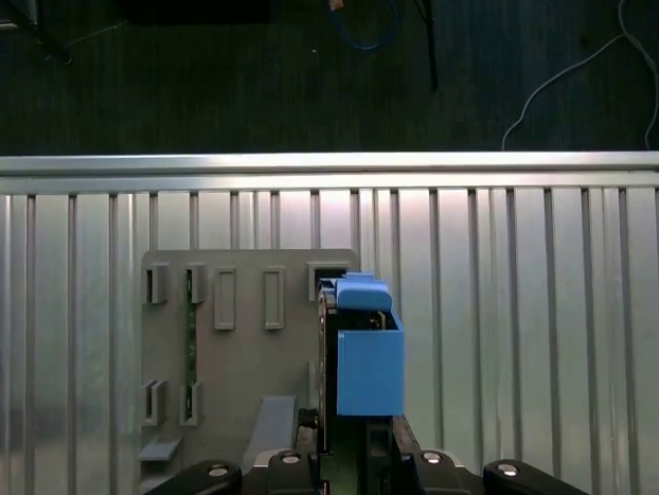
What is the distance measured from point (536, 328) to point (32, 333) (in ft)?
1.634

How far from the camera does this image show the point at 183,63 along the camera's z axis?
4.057 feet

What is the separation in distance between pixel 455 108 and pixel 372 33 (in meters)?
0.339

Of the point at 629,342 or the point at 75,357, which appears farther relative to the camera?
the point at 629,342

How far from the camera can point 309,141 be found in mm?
1244

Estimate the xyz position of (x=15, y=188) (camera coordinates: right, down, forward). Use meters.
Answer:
(-0.307, -0.058, 0.404)

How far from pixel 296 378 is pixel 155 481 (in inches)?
5.92

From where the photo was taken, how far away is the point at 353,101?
1255mm

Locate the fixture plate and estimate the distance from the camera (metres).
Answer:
(243, 361), 0.398 metres

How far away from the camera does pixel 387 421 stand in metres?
0.124

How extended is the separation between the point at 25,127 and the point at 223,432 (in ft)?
4.100

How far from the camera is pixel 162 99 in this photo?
4.033 feet

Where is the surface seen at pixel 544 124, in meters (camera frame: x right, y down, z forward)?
(0.663, -0.380, 1.290)

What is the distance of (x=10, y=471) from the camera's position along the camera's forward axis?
0.394m

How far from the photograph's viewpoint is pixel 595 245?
42.9 cm

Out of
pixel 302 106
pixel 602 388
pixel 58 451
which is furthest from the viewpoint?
pixel 302 106

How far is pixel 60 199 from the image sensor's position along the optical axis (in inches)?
15.94

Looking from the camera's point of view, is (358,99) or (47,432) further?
(358,99)
